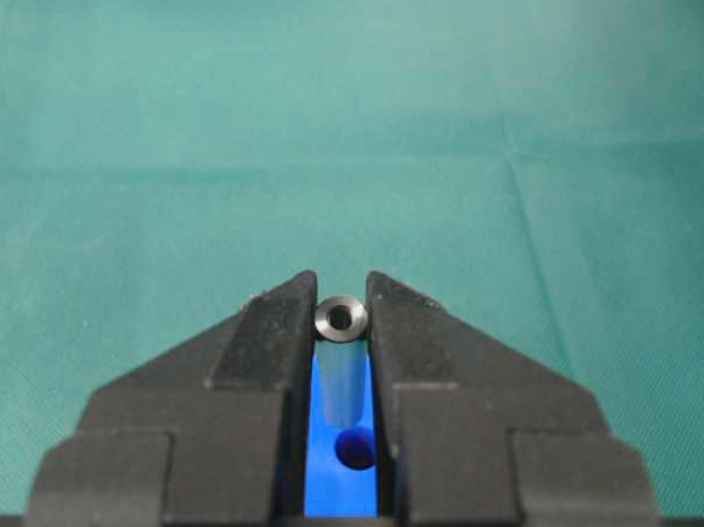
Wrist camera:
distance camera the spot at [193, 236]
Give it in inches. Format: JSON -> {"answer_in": 12.4}
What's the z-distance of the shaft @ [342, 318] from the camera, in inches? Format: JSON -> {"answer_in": 5.8}
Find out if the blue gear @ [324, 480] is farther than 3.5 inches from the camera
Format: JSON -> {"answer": true}
